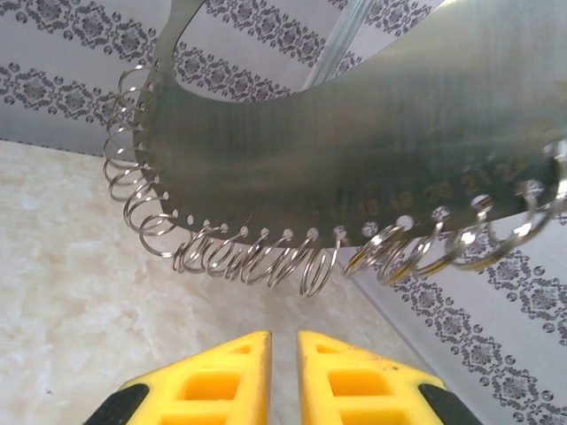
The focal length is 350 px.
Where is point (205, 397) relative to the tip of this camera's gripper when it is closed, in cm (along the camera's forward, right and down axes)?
(-1.9, -1.8, 0.4)

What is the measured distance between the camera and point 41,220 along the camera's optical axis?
446mm

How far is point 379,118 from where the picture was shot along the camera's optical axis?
3.76 inches

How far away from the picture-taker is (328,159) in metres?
0.105

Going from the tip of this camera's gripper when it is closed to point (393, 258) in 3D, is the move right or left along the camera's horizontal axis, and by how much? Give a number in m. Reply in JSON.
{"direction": "right", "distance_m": 0.030}

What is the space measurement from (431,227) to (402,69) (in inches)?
1.66

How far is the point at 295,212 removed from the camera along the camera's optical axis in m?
0.114

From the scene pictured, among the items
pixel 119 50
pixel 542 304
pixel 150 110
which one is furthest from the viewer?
pixel 119 50

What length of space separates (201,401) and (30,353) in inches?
13.57

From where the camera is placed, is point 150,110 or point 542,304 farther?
point 542,304

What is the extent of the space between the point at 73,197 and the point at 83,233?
0.268 ft

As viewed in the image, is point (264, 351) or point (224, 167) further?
point (224, 167)

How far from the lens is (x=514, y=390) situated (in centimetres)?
52.9

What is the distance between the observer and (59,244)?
429 mm

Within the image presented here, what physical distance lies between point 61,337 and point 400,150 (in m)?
0.374

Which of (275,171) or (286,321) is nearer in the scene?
(275,171)

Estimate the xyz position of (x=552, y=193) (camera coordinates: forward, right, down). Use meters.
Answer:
(0.075, 0.058, -0.005)

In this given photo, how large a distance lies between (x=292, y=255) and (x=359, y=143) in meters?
0.045

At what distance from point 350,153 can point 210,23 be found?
0.672 m

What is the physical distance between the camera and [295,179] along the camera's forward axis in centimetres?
11.2

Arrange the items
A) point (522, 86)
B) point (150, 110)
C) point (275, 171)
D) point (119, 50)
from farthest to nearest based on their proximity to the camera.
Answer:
point (119, 50), point (150, 110), point (275, 171), point (522, 86)

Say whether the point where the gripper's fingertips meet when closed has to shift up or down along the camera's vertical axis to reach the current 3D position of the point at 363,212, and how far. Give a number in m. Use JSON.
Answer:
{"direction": "up", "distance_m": 0.037}

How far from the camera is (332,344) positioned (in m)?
0.082

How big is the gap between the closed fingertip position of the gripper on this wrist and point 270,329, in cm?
41.0

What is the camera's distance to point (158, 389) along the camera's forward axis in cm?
6.4

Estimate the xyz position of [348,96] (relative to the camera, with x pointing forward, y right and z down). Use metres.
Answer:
(0.100, 0.019, -0.035)

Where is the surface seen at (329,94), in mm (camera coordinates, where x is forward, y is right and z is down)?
(104, 14, -36)
